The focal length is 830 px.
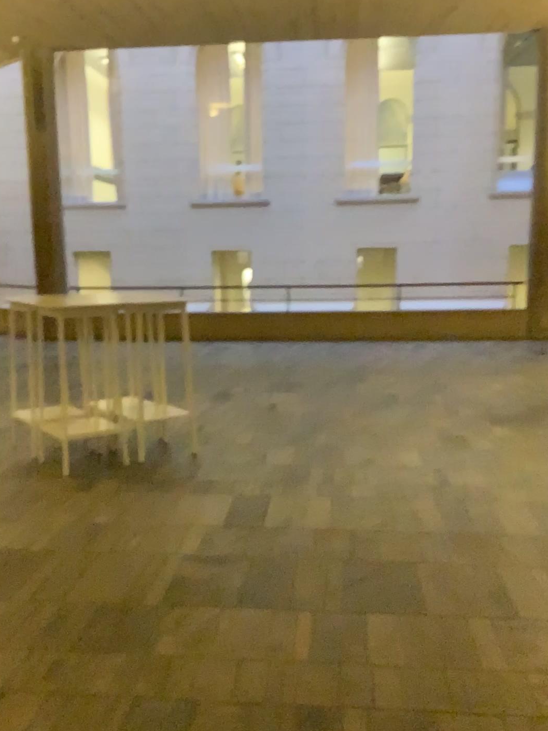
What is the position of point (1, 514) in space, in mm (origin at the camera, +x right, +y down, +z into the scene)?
(-1549, 852, 4638)

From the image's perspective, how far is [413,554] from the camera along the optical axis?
13.6 ft

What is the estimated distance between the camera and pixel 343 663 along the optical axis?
10.1 ft

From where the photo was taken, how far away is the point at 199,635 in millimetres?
3306

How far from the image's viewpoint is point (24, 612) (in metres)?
3.49

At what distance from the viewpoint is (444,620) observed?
3.44 m

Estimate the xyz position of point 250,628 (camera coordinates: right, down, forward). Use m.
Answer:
(-0.10, 1.08, 3.38)

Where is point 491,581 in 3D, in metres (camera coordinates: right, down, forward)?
(1.00, 0.99, 3.83)

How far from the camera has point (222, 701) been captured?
9.22ft

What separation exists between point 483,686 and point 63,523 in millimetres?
2513

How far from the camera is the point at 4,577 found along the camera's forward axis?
3.86 m

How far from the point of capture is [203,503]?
4794mm

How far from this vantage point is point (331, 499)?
487 centimetres
